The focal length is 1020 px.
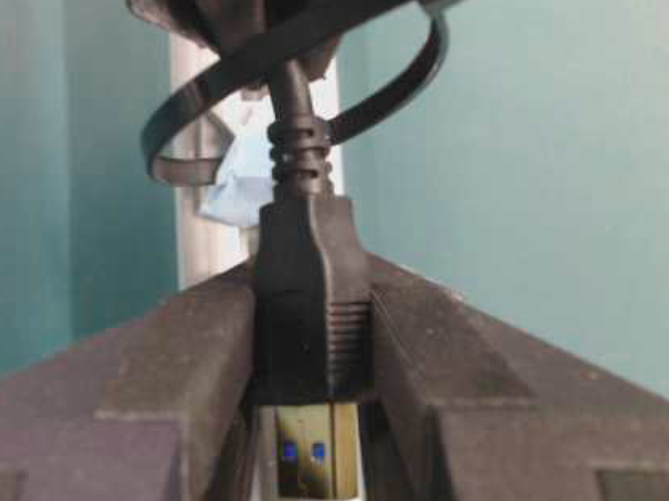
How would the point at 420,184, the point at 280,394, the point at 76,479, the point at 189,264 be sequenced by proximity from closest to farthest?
the point at 76,479, the point at 280,394, the point at 189,264, the point at 420,184

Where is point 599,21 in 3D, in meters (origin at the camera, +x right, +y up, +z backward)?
(0.057, 0.050, -0.224)

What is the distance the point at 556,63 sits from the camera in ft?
0.727

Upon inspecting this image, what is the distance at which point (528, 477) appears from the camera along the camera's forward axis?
75 millimetres

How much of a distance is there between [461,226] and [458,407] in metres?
0.132

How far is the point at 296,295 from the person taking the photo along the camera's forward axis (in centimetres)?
12.8

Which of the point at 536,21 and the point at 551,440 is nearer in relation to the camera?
the point at 551,440

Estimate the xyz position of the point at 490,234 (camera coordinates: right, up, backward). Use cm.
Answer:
(3.3, 0.3, -21.4)

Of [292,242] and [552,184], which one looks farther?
[552,184]

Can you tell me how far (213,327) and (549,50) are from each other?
139mm

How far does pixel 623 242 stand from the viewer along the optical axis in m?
0.218

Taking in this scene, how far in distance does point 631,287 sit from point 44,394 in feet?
0.515

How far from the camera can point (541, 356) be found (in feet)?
0.326

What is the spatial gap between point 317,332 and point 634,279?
0.370ft

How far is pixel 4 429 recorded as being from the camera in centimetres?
7.9

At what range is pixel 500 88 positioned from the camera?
0.219 metres

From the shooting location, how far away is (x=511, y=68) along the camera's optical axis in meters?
0.220
